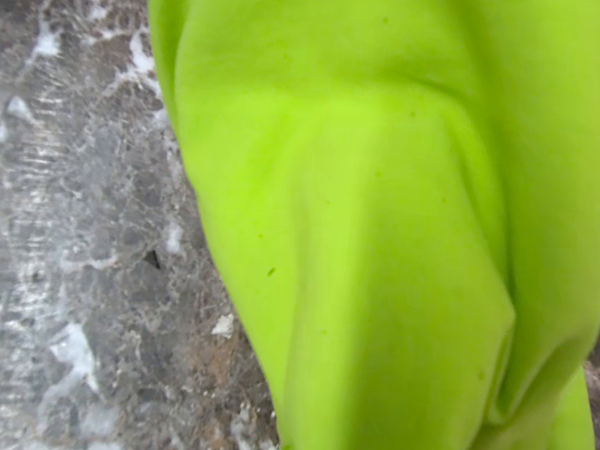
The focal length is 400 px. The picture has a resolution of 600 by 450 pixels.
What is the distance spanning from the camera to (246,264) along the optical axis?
13.1cm

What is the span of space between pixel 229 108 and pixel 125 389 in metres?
0.089

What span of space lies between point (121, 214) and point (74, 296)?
27mm

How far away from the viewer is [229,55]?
0.132 metres

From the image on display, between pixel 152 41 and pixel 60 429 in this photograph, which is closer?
pixel 60 429

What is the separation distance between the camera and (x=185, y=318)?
0.143 meters

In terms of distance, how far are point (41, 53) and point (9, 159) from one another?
35 millimetres

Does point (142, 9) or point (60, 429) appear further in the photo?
point (142, 9)

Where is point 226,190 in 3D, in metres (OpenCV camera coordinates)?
(-0.022, -0.010, 0.137)

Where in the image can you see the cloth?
(403, 145)

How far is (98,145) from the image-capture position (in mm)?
150

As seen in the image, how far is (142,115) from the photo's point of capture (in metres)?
0.154

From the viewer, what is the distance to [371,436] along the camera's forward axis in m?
0.073

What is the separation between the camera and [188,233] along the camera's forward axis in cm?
14.8

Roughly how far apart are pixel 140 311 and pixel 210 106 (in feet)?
0.216

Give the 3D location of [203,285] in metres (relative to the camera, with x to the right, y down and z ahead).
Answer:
(-0.031, 0.019, 0.146)

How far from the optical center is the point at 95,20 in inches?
6.22
